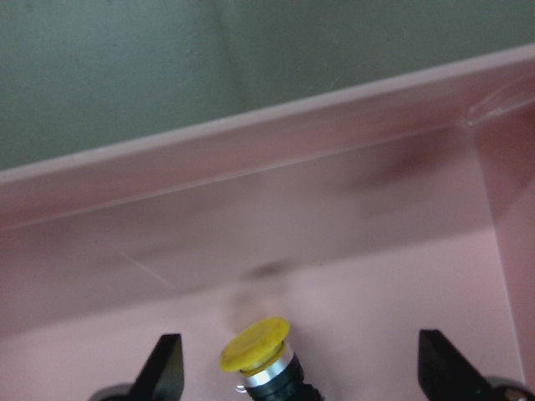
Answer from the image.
Could you work out the full three-part move from my fingertips to the yellow cap seen at (257, 347)? Reply in plain English. Approximately 0.018 meters left, 0.012 meters down and 0.018 meters forward.
